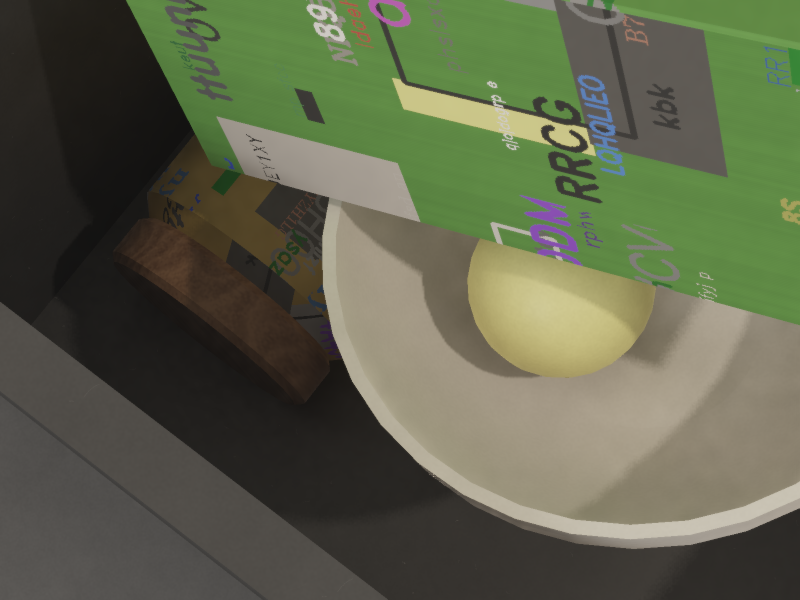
the ball at x=554, y=310 distance from lens = 42.7 centimeters
direct distance the surface at x=318, y=161–the ball at x=554, y=310 = 6.1 centimeters
the surface at x=329, y=260-the surface at x=122, y=369 closer to camera = the surface at x=329, y=260
the surface at x=225, y=484 camera depth = 37.6 centimeters
viewer distance to the surface at x=318, y=161 = 41.7 centimeters
Euclidean distance the surface at x=225, y=484 to the surface at x=665, y=240 = 9.7 centimeters
